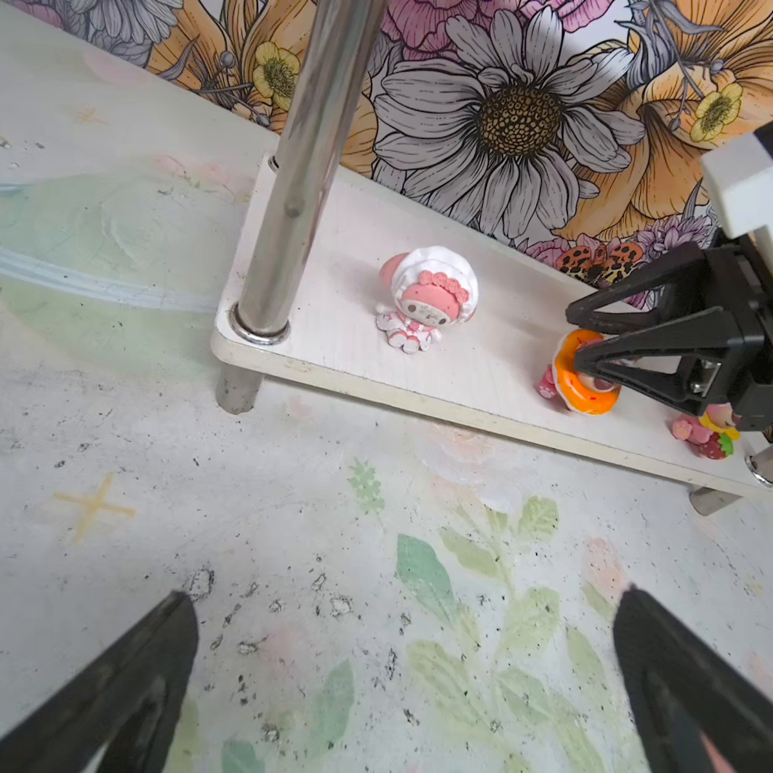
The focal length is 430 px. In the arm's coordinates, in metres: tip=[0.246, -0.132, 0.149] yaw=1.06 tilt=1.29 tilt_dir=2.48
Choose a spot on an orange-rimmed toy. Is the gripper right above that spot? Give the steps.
Orange-rimmed toy: at (587, 385)
Going straight down, the gripper lands at: (250, 729)
Offset right in the picture ≈ 0.161 m
Offset up in the picture ≈ 0.173 m
Picture right, in the arm's axes = (cos(yaw), sin(yaw)) = (cos(1.06), sin(1.06)) = (0.489, 0.872)
Picture up, in the arm's axes = (-sin(yaw), cos(yaw)) = (-0.872, 0.489)
Move = offset right × picture right + offset up × picture up = 0.161 × (0.489, 0.872) + 0.173 × (-0.872, 0.489) = (-0.072, 0.225) m
New position = tip + move = (0.246, -0.132) + (-0.072, 0.225) = (0.174, 0.093) m
Length of the move = √((-0.072)² + 0.225²) = 0.236 m
Lined up (within 0.02 m)? 0.236 ≥ 0.02, so no
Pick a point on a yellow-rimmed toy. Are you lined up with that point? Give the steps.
Yellow-rimmed toy: at (707, 435)
Going straight down, the gripper lands at: (250, 729)
Offset right in the picture ≈ 0.299 m
Offset up in the picture ≈ 0.182 m
Picture right, in the arm's axes = (cos(yaw), sin(yaw)) = (cos(1.06), sin(1.06)) = (0.489, 0.872)
Picture up, in the arm's axes = (-sin(yaw), cos(yaw)) = (-0.872, 0.489)
Move = offset right × picture right + offset up × picture up = 0.299 × (0.489, 0.872) + 0.182 × (-0.872, 0.489) = (-0.012, 0.350) m
New position = tip + move = (0.246, -0.132) + (-0.012, 0.350) = (0.234, 0.218) m
Length of the move = √((-0.012)² + 0.350²) = 0.350 m
Lined up (within 0.02 m)? 0.350 ≥ 0.02, so no
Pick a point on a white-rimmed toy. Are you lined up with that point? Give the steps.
White-rimmed toy: at (429, 301)
Going straight down, the gripper lands at: (250, 729)
Offset right in the picture ≈ 0.029 m
Offset up in the picture ≈ 0.163 m
Picture right, in the arm's axes = (cos(yaw), sin(yaw)) = (cos(1.06), sin(1.06)) = (0.489, 0.872)
Picture up, in the arm's axes = (-sin(yaw), cos(yaw)) = (-0.872, 0.489)
Move = offset right × picture right + offset up × picture up = 0.029 × (0.489, 0.872) + 0.163 × (-0.872, 0.489) = (-0.128, 0.105) m
New position = tip + move = (0.246, -0.132) + (-0.128, 0.105) = (0.118, -0.027) m
Length of the move = √((-0.128)² + 0.105²) = 0.166 m
Lined up (within 0.02 m)? 0.166 ≥ 0.02, so no
